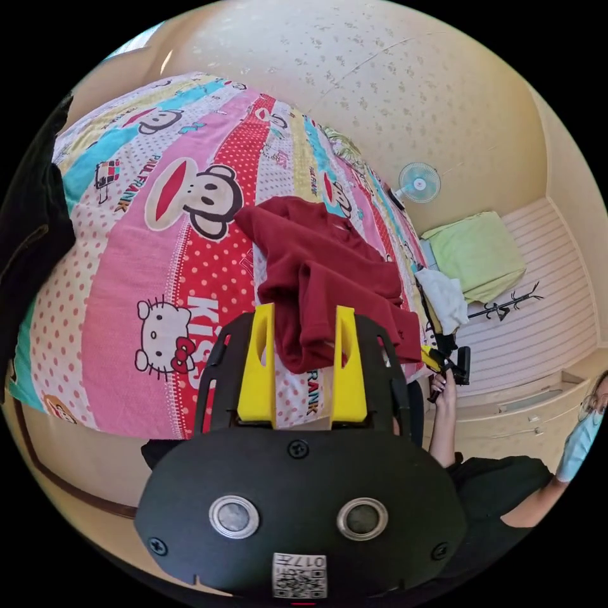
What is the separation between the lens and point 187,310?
184 millimetres

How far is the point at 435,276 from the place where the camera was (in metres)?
0.762

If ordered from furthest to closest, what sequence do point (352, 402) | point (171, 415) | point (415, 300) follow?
point (415, 300) → point (171, 415) → point (352, 402)

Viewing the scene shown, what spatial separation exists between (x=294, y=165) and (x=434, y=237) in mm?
2333

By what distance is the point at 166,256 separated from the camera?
0.183 m

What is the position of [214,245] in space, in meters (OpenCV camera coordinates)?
(-0.135, -0.096, 0.233)

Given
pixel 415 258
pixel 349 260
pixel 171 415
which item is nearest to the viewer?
pixel 171 415

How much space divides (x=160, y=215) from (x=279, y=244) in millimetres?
194

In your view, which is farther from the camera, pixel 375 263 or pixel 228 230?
pixel 375 263

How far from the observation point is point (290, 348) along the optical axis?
24.5cm

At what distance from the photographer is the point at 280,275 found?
0.745 feet

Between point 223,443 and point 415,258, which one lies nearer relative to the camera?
point 223,443

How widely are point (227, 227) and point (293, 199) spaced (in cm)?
16.2

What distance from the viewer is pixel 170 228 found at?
19.7 cm

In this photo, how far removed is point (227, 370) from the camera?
7.7cm

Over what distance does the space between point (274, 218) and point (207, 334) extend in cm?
19.5

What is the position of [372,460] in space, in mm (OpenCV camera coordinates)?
(21, 47, 42)

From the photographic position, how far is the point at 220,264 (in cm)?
23.1

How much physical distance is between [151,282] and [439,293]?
3.380 feet

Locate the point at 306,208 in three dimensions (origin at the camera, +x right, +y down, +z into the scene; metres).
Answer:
(0.002, -0.234, 0.371)

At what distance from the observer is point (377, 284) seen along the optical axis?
466 mm

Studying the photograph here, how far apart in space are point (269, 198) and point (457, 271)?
92.77 inches
